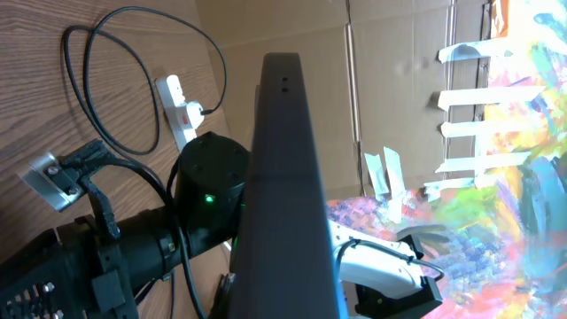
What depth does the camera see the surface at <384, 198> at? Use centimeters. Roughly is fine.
110

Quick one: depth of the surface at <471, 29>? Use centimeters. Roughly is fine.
87

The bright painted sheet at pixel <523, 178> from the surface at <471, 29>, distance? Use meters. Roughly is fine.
0.60

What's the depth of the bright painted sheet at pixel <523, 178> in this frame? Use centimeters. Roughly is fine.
106

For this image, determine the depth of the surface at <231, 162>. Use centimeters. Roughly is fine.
23

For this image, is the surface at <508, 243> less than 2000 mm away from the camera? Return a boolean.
True

